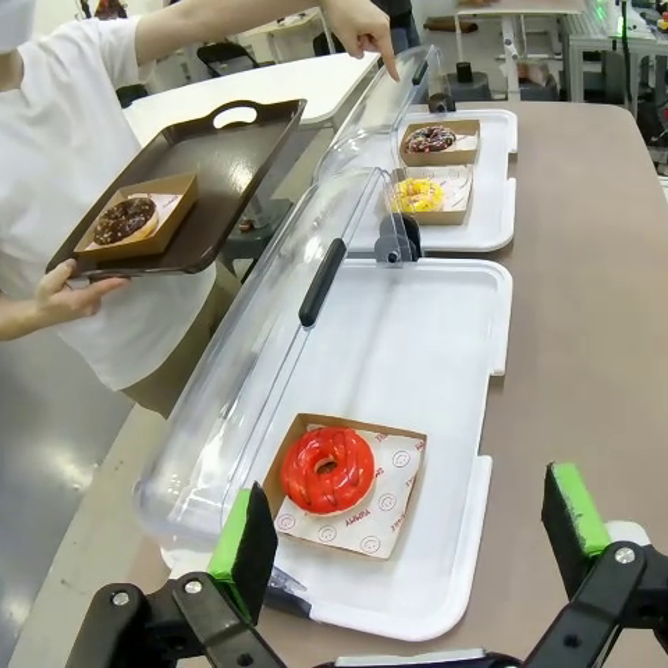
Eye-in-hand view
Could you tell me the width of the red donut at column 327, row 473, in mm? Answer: About 90 millimeters.
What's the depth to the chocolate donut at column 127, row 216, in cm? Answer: About 54.8 centimeters.
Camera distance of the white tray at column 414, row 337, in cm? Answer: About 60.1 centimeters.
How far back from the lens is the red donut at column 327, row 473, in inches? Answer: About 18.5 inches.
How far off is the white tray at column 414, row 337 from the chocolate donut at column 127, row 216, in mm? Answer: About 375 millimeters.
